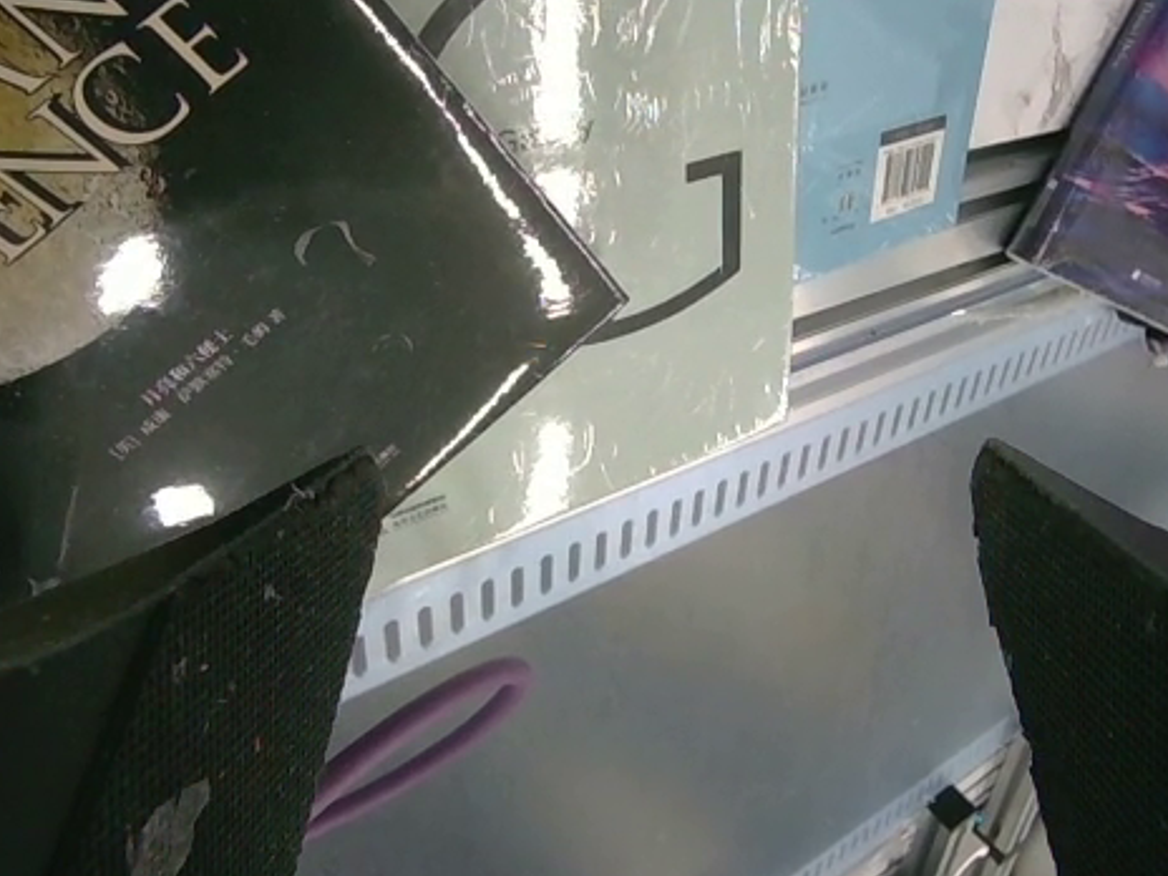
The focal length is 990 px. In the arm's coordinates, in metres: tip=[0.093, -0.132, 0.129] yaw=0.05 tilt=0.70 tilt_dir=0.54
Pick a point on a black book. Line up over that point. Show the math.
Black book: pixel (89, 200)
Where the gripper would land: (439, 248)
Offset right in the image ~ -0.059 m
Offset up in the image ~ 0.026 m
Image right, in the arm's axes = (cos(yaw), sin(yaw)) = (cos(0.05), sin(0.05)) = (0.999, 0.050)
Image up, in the arm's axes = (-sin(yaw), cos(yaw)) = (-0.050, 0.999)
Move = offset right * image right + offset up * image up = -0.059 * (0.999, 0.050) + 0.026 * (-0.050, 0.999) = (-0.060, 0.023) m
Goal = tip + move = (0.093, -0.132) + (-0.060, 0.023) = (0.033, -0.109) m
Length of the move = sqrt((-0.060)**2 + 0.023**2) = 0.064 m
Lined up to begin with (within 0.02 m)? 0.064 >= 0.02, so no
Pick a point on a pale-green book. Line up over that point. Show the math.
Pale-green book: pixel (617, 51)
Where the gripper would land: (439, 248)
Offset right in the image ~ 0.052 m
Offset up in the image ~ 0.028 m
Image right, in the arm's axes = (cos(yaw), sin(yaw)) = (cos(0.05), sin(0.05)) = (0.999, 0.050)
Image up, in the arm's axes = (-sin(yaw), cos(yaw)) = (-0.050, 0.999)
Move = offset right * image right + offset up * image up = 0.052 * (0.999, 0.050) + 0.028 * (-0.050, 0.999) = (0.051, 0.031) m
Goal = tip + move = (0.093, -0.132) + (0.051, 0.031) = (0.144, -0.101) m
Length of the move = sqrt(0.051**2 + 0.031**2) = 0.060 m
Lined up to begin with (within 0.02 m)? 0.060 >= 0.02, so no
